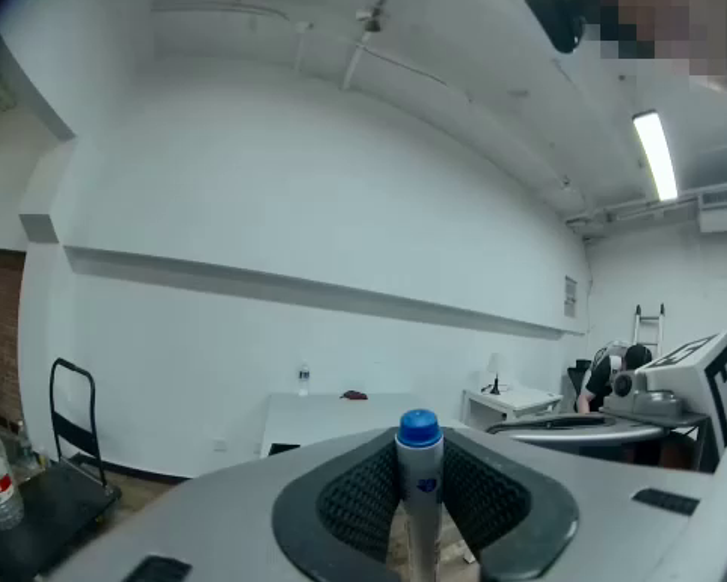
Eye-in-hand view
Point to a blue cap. [420, 427]
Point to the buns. No buns in view, so I can't say.
